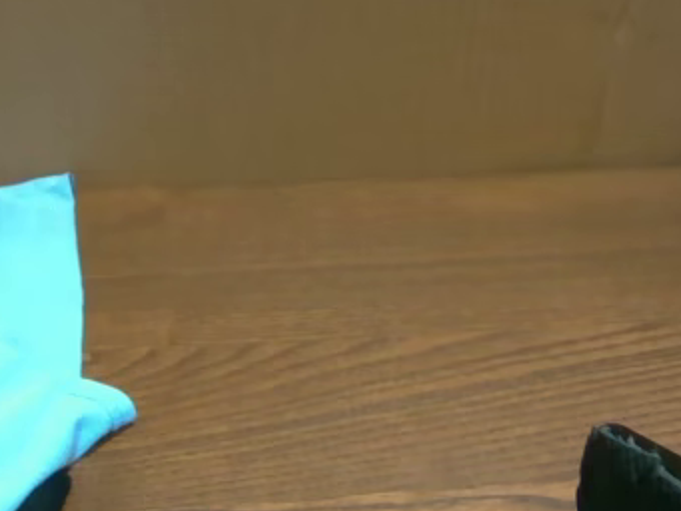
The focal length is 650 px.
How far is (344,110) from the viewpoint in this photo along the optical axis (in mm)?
604

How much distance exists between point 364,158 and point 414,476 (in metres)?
0.367

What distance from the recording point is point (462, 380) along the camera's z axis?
1.289 feet

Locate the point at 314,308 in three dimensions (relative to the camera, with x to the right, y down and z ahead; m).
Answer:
(-0.019, 0.036, 0.447)

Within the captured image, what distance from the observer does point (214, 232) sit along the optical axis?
21.08 inches

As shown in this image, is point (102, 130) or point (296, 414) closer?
point (296, 414)

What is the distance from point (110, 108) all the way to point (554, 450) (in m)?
0.445

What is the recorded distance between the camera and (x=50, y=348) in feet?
1.280

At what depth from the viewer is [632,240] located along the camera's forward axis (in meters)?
0.553

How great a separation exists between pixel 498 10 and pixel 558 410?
0.367 meters

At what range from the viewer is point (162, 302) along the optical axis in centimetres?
44.4

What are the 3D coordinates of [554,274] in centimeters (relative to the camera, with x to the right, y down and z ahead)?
(15.8, 1.3, 50.3)

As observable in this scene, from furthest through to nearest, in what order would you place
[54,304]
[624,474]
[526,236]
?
[526,236] > [54,304] > [624,474]

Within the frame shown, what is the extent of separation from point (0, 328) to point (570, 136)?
547 mm

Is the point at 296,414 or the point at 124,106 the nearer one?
the point at 296,414

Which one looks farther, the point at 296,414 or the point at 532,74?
the point at 532,74

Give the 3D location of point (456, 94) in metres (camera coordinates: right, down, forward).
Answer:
(0.108, -0.152, 0.618)

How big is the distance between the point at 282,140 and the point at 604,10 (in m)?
0.316

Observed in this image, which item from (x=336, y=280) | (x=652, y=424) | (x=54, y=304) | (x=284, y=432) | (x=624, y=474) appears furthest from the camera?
(x=336, y=280)

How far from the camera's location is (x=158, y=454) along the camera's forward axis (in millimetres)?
328

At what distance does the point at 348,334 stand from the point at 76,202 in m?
0.303

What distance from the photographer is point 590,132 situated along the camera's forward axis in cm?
67.0

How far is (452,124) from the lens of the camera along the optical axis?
634 millimetres
